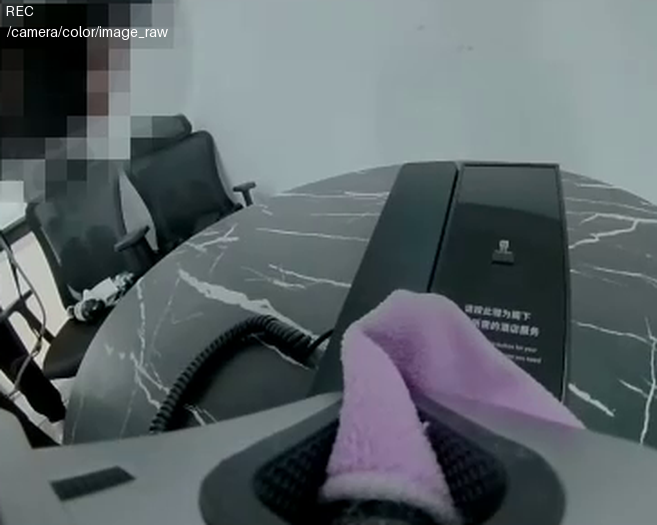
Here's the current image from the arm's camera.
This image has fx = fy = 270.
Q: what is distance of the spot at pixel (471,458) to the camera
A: Roughly 2.3 in.
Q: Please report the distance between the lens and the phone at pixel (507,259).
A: I'd estimate 5.0 in.
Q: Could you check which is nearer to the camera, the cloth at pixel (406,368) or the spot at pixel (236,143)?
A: Going with the cloth at pixel (406,368).
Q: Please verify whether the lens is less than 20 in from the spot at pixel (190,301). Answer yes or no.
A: yes
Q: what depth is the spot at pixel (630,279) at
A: That's 5.9 in.
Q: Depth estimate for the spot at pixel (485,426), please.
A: Roughly 2.6 in.
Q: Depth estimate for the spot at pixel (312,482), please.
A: That's 2.9 in.
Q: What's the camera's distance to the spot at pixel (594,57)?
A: The spot at pixel (594,57) sits about 13.5 in away.
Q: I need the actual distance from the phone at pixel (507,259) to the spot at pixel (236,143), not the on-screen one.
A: Looks like 62.0 in.
